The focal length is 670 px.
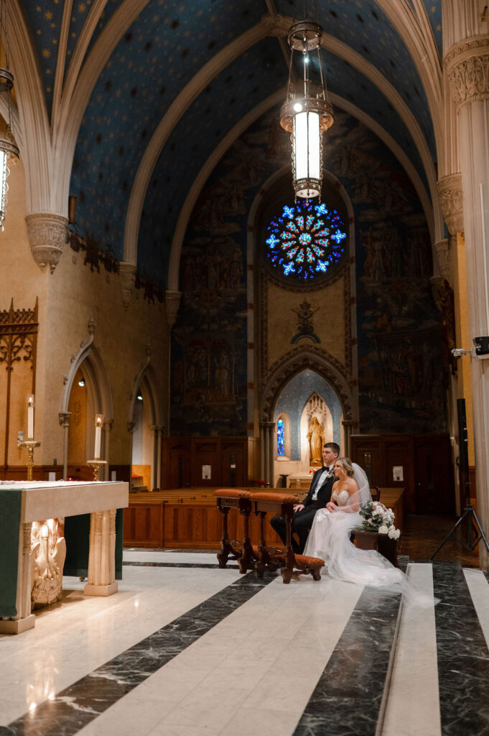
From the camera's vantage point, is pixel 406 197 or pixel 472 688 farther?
pixel 406 197

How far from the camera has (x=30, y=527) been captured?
206 inches

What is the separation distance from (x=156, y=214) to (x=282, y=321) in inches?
191

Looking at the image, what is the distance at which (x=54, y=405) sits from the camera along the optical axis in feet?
44.8

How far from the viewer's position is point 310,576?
738cm

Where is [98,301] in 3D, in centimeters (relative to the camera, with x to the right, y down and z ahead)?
(-345, -156, 1583)

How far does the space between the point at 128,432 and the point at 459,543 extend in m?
9.11

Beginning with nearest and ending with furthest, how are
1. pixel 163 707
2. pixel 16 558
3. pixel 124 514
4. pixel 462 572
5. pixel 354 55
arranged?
pixel 163 707, pixel 16 558, pixel 462 572, pixel 124 514, pixel 354 55

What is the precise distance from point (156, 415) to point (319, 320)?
5.53m

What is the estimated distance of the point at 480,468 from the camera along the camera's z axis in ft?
27.0

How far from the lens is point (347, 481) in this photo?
7.72 m

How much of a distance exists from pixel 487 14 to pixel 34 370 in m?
9.96

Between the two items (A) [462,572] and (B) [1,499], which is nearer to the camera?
(B) [1,499]

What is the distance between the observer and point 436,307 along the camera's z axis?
60.8ft

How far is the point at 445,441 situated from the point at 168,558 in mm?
11148

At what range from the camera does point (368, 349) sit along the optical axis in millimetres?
19125

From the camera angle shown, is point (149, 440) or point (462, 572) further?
point (149, 440)

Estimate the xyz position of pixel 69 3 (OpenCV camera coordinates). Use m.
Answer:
(-3.46, -7.19, 13.27)

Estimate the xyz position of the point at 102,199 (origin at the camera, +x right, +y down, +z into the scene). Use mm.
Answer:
(-3459, -4097, 16359)

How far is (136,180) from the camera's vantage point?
17.7 m

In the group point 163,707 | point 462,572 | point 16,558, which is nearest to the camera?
point 163,707

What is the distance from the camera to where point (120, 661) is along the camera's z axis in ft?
14.2

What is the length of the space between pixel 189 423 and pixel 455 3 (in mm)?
13712
